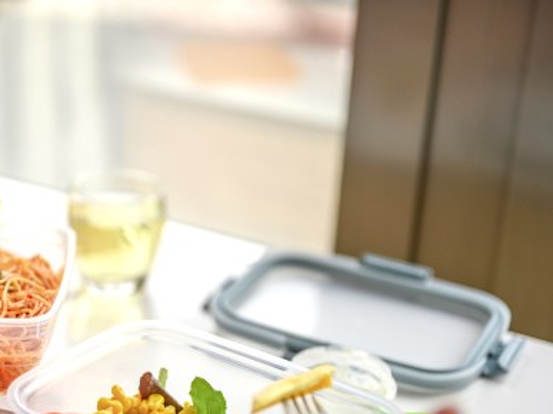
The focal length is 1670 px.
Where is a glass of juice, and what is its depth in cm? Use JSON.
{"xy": [116, 227], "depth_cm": 112.3}
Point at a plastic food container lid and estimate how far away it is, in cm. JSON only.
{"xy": [372, 316], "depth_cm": 111.8}
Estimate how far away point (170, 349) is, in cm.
99.3
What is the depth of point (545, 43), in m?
1.17
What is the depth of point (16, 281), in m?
1.03
